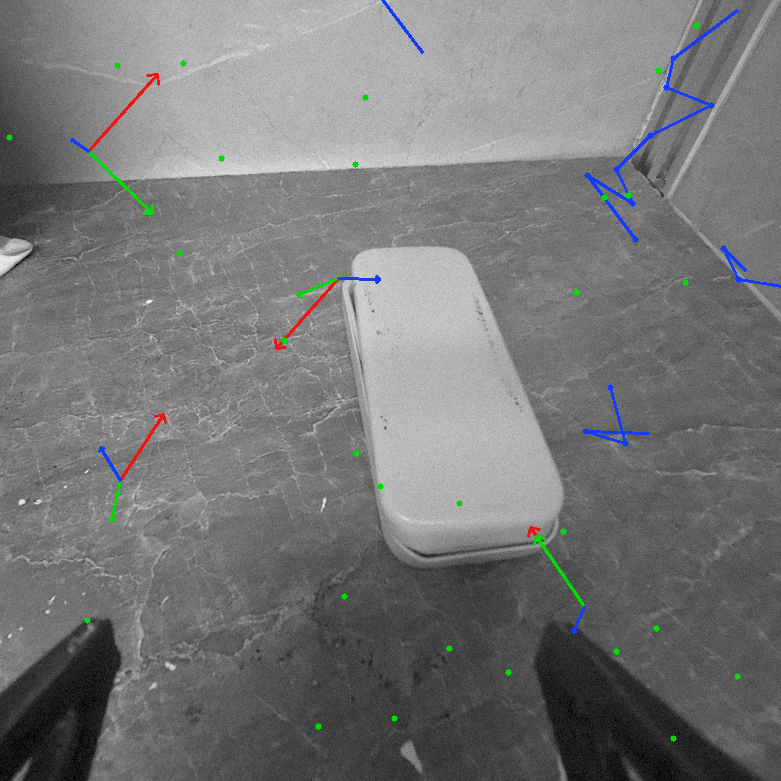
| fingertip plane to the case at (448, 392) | 109 millimetres |
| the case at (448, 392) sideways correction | 47 millimetres to the right |
